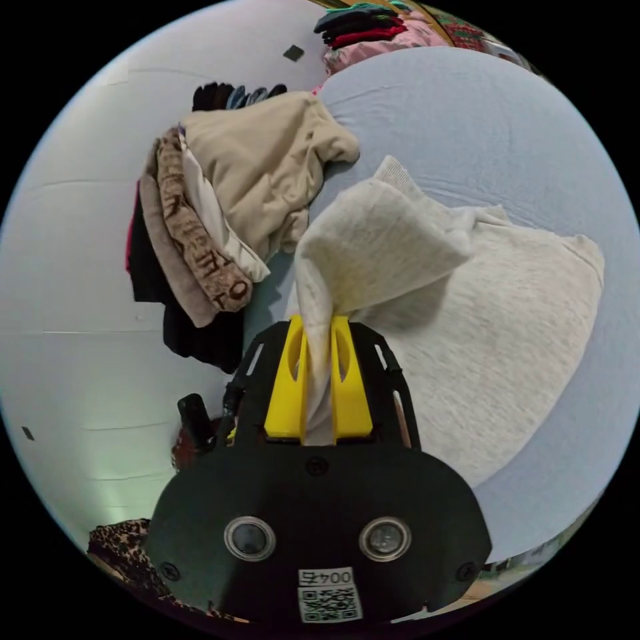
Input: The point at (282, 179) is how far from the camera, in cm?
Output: 27.4 centimeters.
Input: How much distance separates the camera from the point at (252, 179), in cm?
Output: 24.8 centimeters.
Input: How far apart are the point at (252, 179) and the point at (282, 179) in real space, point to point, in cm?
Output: 5.7 centimeters.
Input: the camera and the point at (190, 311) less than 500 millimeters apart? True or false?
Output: True.
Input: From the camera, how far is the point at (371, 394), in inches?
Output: 2.8 inches.
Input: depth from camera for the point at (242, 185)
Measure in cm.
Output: 24.2 centimeters.
